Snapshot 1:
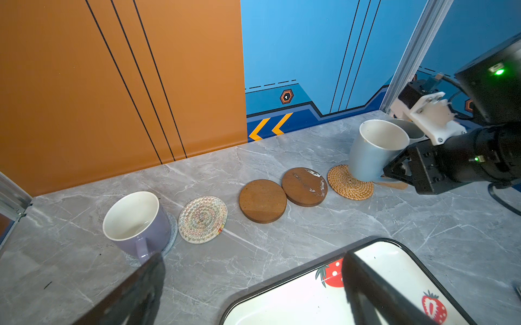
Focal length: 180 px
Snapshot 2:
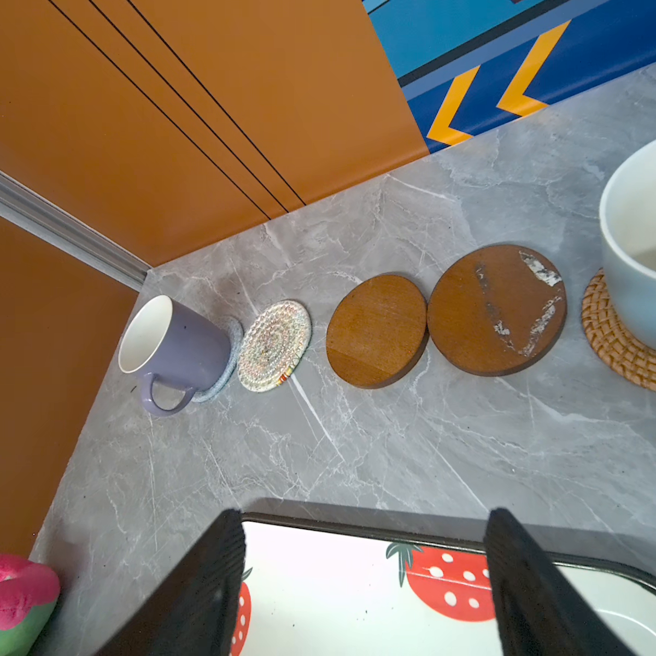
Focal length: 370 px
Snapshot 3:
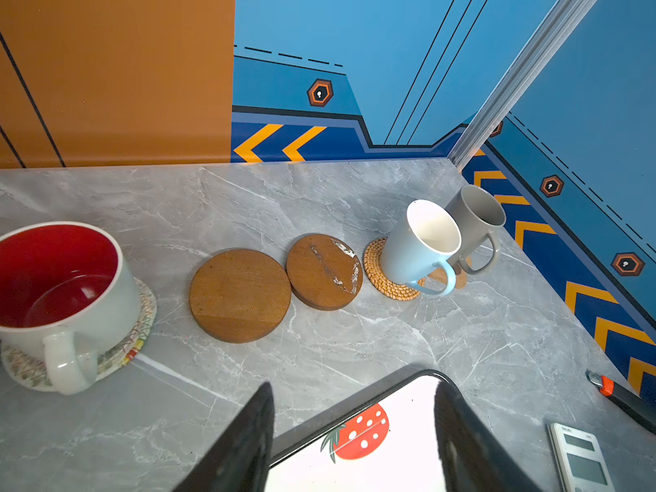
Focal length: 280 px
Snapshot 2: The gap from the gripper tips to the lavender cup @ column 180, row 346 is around 14.2 inches.
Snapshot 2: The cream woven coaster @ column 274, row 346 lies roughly 13.5 inches from the fingertips.
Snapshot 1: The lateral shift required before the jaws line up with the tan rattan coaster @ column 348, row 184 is 9.4 inches right.
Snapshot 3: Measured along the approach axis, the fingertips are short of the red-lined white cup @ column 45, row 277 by 5.7 inches.
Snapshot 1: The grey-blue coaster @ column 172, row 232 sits 14.8 inches from the camera.
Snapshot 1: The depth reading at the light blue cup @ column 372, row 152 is 12.9 inches.
